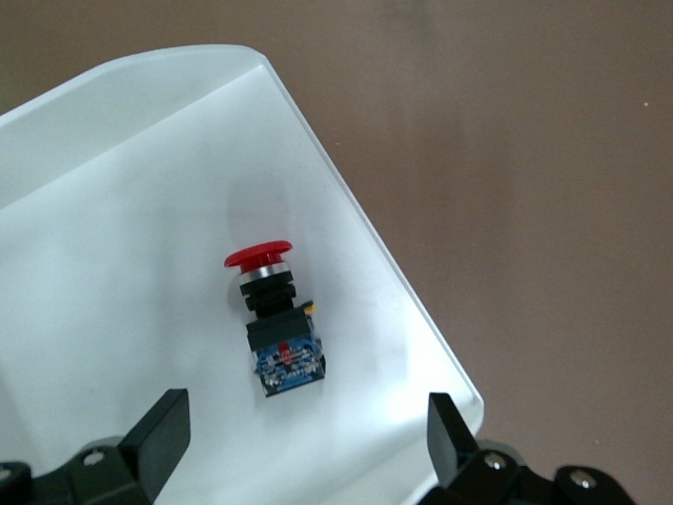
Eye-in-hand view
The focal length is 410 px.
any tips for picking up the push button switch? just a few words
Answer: grip the black body gently, don't press the top
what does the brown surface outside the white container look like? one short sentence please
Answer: it's mostly plain and smooth with a soft sheen and a few tiny pale specks.
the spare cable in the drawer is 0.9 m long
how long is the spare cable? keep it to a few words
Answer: 0.9 m long
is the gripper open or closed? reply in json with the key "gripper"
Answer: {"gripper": "open"}
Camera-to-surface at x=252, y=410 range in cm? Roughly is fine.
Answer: 24 centimeters.
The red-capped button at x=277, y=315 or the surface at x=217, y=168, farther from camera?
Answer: The surface at x=217, y=168.
